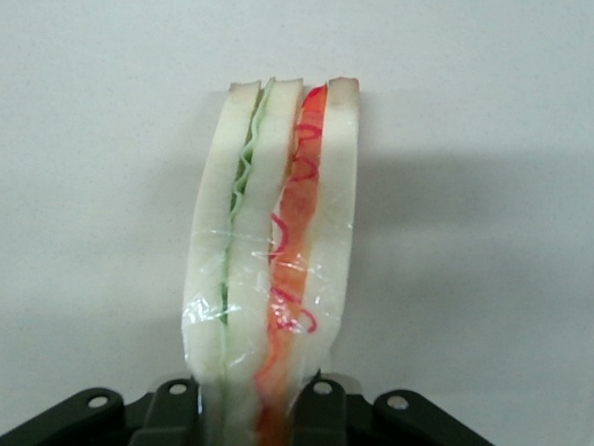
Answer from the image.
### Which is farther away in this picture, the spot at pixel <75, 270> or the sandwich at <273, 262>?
spot at pixel <75, 270>

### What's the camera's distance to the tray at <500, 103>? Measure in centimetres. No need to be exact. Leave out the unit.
18

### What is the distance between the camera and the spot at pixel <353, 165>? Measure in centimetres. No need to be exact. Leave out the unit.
13

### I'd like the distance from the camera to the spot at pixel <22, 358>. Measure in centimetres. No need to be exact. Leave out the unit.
21

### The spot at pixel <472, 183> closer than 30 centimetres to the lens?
Yes

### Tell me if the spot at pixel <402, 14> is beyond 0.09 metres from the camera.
Yes

